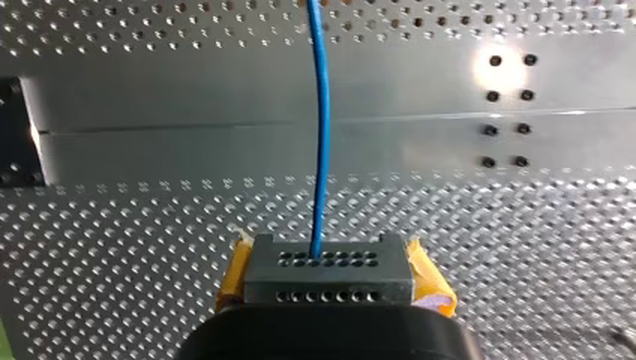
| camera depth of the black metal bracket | 421 mm |
